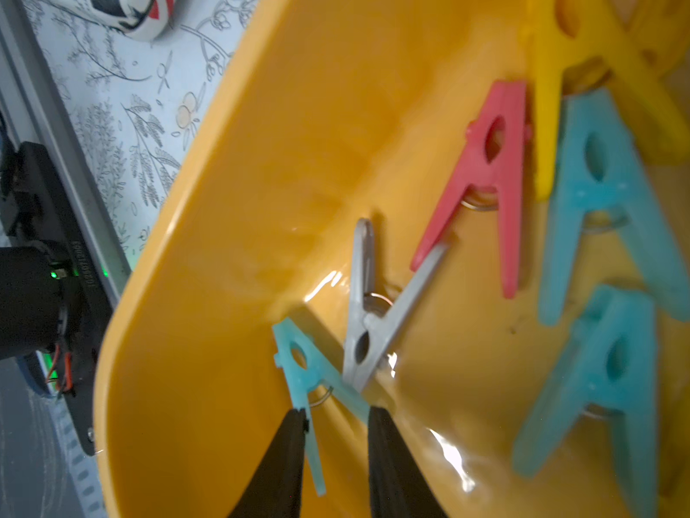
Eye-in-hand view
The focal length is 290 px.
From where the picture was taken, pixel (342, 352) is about 0.118 m away.
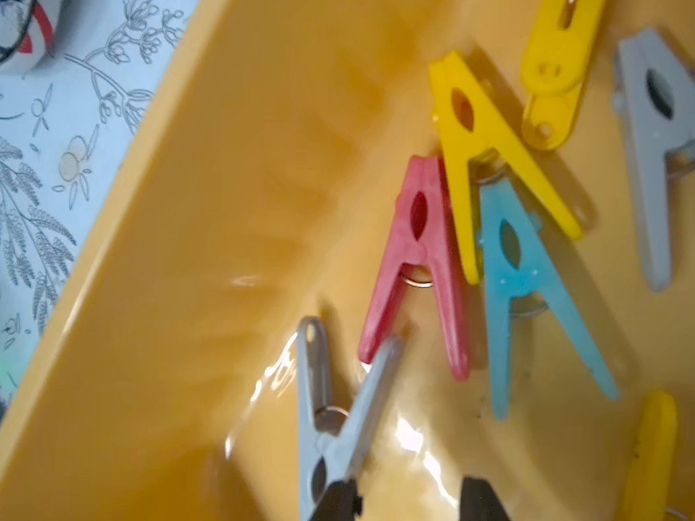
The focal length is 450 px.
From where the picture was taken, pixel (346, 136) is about 0.122 m away.
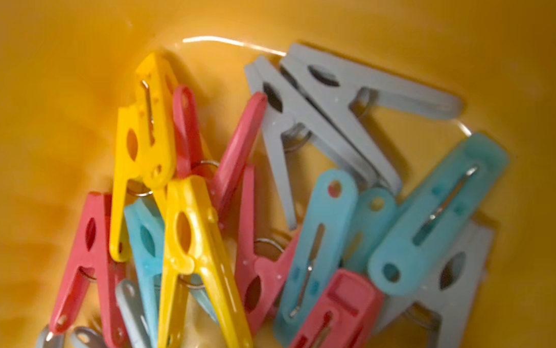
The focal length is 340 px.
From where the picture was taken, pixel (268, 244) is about 0.123 m away.
